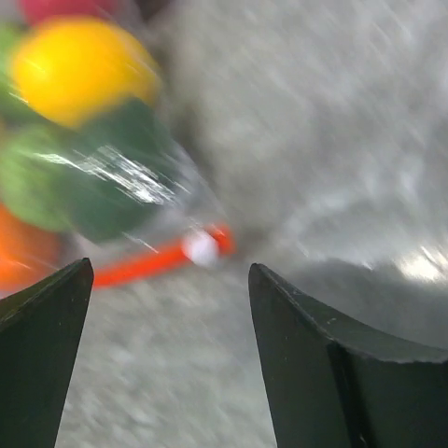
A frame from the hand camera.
1. How much distance separates the camera from the orange zip strip? Use cm.
The depth is 19.3 centimeters.
2. pointing line of jaws within 1.8 centimeters of the orange zip strip
Nope
3. Determine whether the fruits is within 20 centimeters of the end-effector fingertips.
Yep
